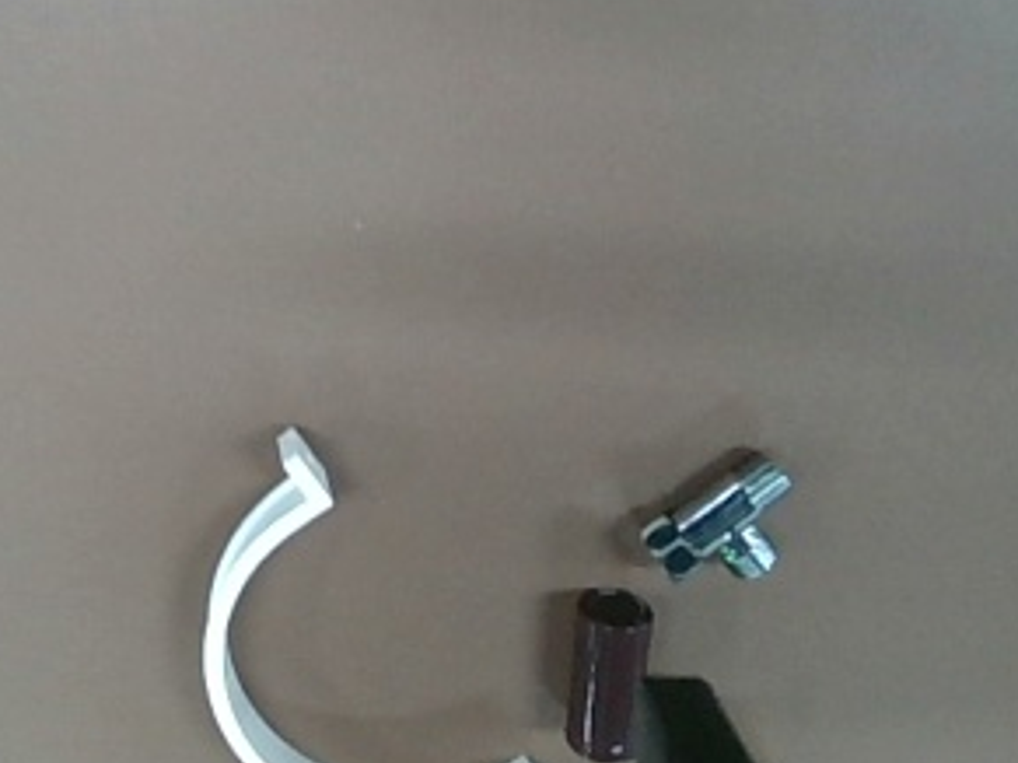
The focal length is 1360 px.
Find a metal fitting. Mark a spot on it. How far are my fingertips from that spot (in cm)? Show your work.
Where the fingertips would meet: pixel (237, 751), depth ≈ 16.4 cm
Metal fitting: pixel (704, 523), depth ≈ 51.4 cm
Forward = object depth - fingertip depth = 51.4 - 16.4 = 35.0 cm
Right of the fingertips ≈ 15.5 cm
Down from the fingertips ≈ 4.6 cm
Straight-line distance = sqrt(forward^2 + right^2 + down^2) = sqrt(35.0^2 + 15.5^2 + 4.6^2) = 38.6 cm
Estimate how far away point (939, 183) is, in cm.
50.1
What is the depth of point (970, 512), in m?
0.536
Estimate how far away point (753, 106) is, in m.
0.492
